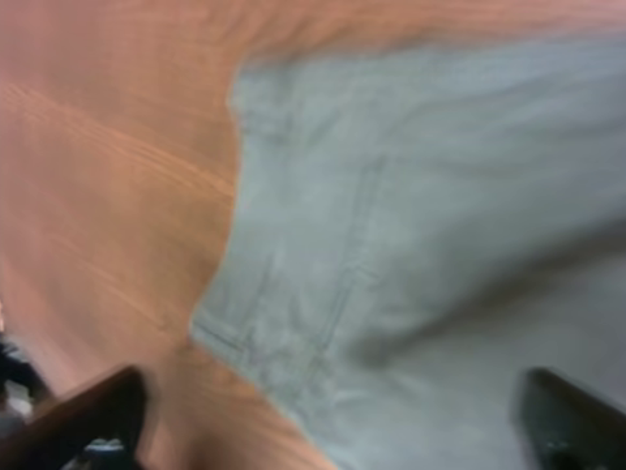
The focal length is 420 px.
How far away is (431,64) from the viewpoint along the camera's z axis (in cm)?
22.2

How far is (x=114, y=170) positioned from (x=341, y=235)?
289 millimetres

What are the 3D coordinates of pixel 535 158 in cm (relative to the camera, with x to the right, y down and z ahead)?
(10.6, -3.6, 19.6)

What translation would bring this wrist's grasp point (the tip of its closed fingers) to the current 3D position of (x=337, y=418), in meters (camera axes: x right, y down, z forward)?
(0.013, 0.094, 0.201)

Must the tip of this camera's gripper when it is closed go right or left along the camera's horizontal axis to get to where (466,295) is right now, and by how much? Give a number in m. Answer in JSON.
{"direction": "right", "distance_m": 0.079}

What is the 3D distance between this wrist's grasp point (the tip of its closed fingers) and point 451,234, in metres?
0.154

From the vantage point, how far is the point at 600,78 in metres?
0.176

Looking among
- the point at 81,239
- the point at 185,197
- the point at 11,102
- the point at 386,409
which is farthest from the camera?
the point at 11,102

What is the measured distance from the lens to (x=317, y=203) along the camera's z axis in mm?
282

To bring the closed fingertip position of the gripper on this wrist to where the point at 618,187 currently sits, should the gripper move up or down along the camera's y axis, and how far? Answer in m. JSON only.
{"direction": "up", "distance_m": 0.055}

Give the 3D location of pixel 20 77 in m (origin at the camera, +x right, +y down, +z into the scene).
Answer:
(-0.385, -0.207, 0.571)

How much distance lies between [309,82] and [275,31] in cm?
4.7

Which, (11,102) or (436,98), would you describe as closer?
(436,98)

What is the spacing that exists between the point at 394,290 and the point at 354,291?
29mm

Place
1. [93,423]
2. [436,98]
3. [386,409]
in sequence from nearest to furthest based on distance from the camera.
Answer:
[93,423], [436,98], [386,409]

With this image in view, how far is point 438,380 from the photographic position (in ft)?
0.796

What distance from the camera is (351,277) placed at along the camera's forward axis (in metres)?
0.273

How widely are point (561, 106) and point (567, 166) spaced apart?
2.8 centimetres

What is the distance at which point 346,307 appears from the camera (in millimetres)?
278

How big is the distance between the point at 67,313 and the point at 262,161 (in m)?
0.417

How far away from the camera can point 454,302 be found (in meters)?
0.231

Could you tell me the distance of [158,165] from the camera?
1.291ft

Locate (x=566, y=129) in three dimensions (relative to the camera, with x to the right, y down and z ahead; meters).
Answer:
(0.116, -0.048, 0.186)

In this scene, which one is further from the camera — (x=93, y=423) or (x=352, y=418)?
(x=352, y=418)

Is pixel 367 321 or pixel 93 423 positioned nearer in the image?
pixel 93 423

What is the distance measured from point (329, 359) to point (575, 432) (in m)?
0.230

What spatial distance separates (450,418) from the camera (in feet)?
0.790
